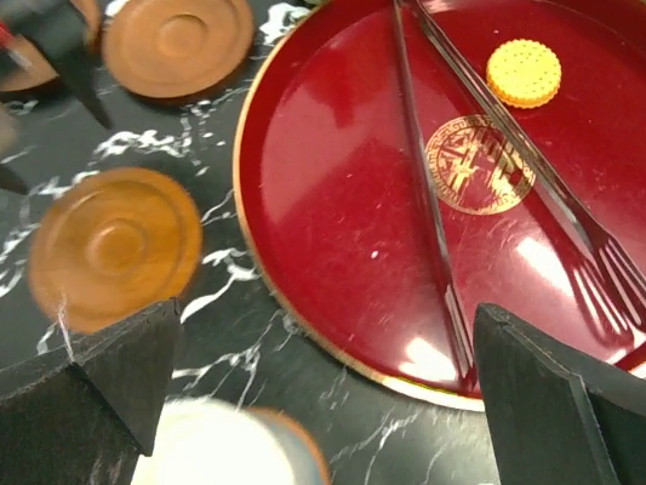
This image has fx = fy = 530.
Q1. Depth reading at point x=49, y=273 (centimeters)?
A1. approx. 33 cm

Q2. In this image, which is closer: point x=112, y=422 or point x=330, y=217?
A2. point x=112, y=422

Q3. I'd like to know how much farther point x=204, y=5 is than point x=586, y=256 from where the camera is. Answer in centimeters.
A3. approx. 9 cm

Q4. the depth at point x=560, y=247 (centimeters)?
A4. approx. 30 cm

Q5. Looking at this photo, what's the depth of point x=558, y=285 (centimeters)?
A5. approx. 30 cm

